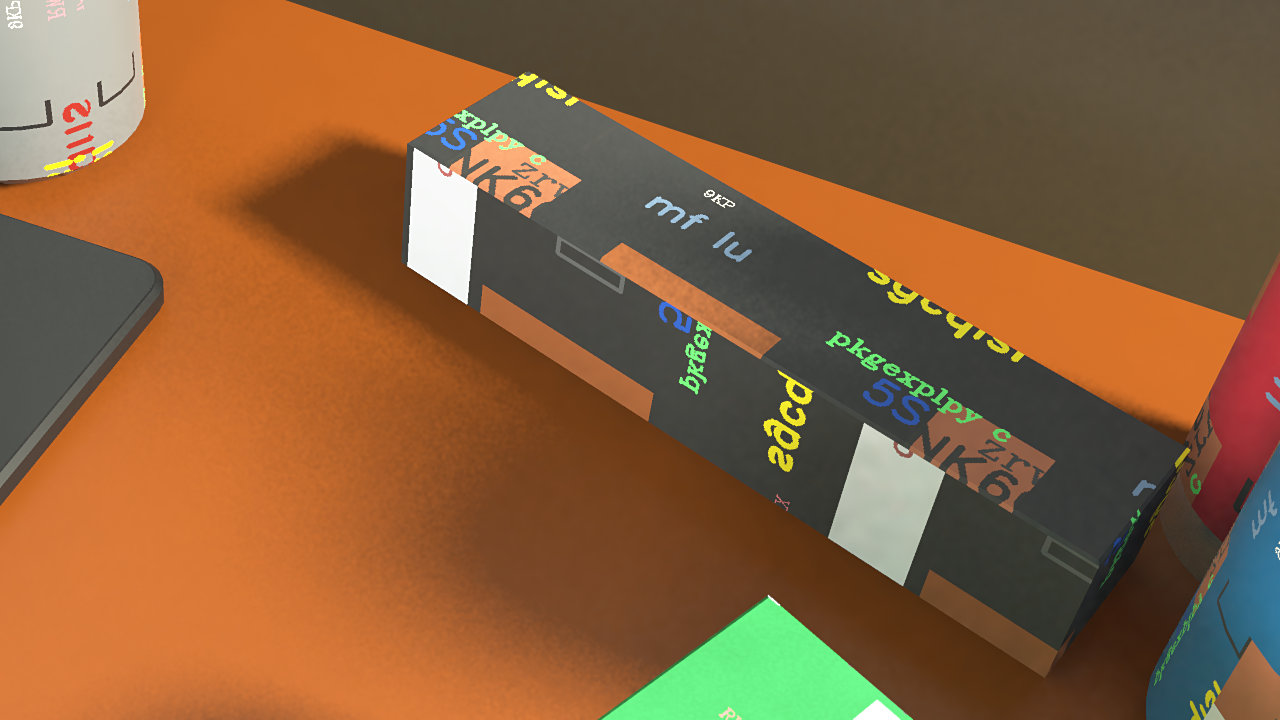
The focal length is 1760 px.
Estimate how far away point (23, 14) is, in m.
0.430
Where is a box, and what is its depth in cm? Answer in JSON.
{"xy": [790, 365], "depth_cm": 39.8}
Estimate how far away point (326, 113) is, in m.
0.510
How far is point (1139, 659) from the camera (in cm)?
40.2
